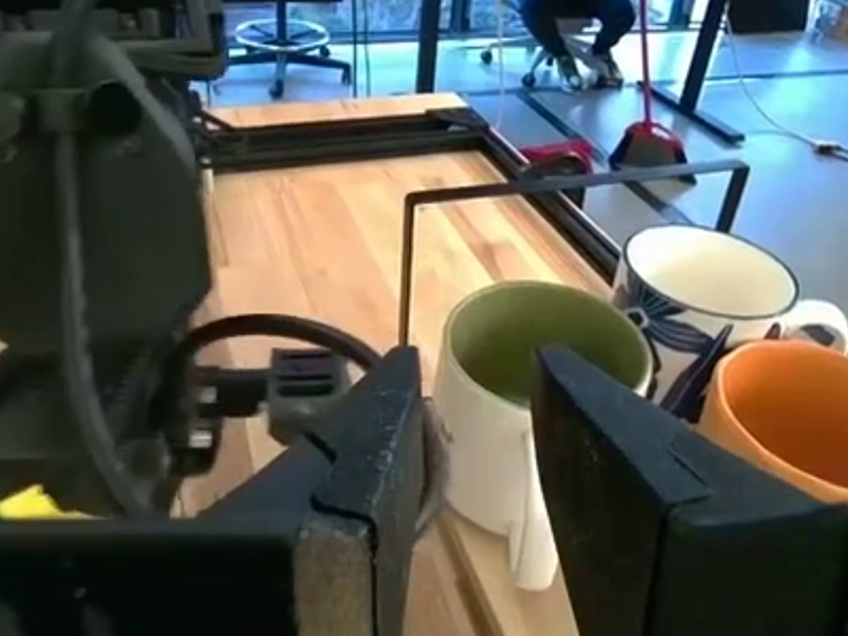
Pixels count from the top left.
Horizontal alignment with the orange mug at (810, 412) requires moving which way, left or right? right
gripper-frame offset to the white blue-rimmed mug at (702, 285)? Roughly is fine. right by 13 centimetres / down by 8 centimetres / forward by 21 centimetres
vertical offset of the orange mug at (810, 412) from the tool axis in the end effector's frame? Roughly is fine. down by 12 centimetres
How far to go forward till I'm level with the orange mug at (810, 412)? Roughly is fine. about 17 centimetres
